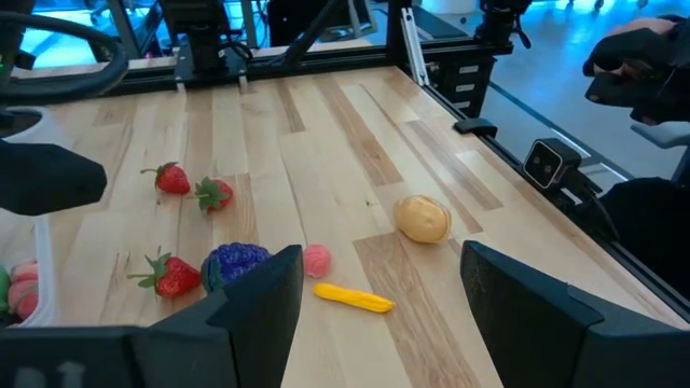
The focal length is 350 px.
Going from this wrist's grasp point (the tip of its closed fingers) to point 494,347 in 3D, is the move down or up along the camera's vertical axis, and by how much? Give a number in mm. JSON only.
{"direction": "down", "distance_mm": 18}

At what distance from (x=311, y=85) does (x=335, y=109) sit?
0.352 feet

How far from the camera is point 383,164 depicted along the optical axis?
448mm

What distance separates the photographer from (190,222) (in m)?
0.36

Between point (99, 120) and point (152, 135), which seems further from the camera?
point (99, 120)

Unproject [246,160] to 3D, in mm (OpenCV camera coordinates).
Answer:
(-132, -49, 451)

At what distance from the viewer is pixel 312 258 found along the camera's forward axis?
12.01 inches

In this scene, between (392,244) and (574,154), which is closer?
(392,244)

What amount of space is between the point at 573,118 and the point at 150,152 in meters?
2.71

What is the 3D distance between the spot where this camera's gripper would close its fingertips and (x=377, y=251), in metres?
0.23

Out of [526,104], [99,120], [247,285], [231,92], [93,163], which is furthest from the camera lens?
[526,104]

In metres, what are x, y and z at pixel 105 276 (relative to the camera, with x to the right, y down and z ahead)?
(-0.217, 0.070, 0.308)

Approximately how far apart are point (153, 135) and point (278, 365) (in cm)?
51.1

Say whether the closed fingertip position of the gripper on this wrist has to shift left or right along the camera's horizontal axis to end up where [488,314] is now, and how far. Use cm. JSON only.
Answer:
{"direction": "right", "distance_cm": 2.6}

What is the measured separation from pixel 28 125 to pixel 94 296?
22.9cm

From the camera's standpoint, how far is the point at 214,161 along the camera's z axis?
45.0 cm

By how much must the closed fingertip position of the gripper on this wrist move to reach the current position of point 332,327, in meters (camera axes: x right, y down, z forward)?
(-0.023, 0.083, 0.165)

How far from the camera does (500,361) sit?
8.4 centimetres

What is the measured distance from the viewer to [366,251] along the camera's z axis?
1.096 ft

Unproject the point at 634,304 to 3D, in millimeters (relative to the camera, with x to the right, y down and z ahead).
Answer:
(242, 90, 292)

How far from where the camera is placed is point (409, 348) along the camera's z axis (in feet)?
0.86

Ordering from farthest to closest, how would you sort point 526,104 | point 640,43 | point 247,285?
1. point 526,104
2. point 640,43
3. point 247,285

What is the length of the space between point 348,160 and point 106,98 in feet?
1.48

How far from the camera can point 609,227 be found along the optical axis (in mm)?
351

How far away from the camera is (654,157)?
2.03 meters

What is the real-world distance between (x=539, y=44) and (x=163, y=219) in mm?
4271

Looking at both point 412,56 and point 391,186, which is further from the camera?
point 412,56
